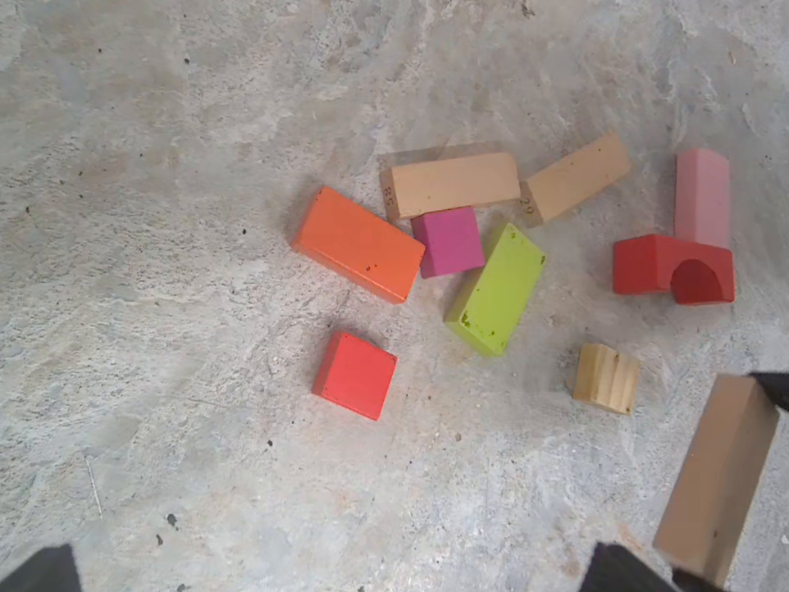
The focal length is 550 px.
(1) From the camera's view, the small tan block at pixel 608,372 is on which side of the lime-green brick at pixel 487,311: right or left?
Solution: right
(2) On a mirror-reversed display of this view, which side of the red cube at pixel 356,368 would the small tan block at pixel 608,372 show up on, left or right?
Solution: left
